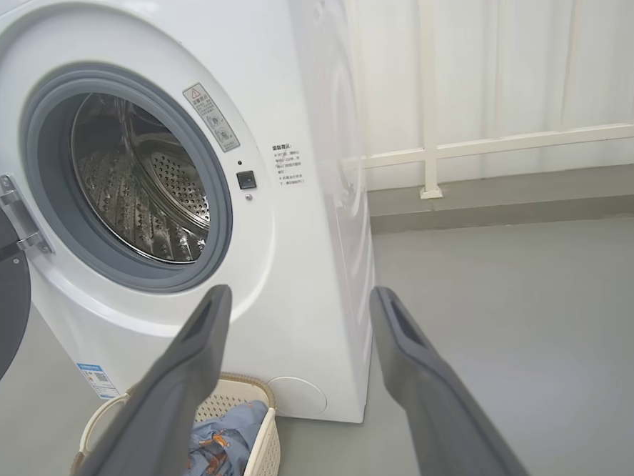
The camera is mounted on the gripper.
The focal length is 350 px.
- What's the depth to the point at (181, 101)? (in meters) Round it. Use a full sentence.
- The camera is separated from the point at (181, 101) by 0.38 m.
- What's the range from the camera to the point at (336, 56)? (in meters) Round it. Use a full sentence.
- From where the picture was taken, the point at (336, 56) is about 0.46 m away.
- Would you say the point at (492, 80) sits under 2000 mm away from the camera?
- yes
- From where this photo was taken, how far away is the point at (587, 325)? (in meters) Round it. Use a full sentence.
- In camera coordinates, the point at (587, 325) has a depth of 0.69 m.
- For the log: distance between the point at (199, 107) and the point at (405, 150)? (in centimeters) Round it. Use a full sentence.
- Taking depth into account, the point at (199, 107) and the point at (405, 150) are 89 cm apart.
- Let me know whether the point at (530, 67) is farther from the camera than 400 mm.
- yes
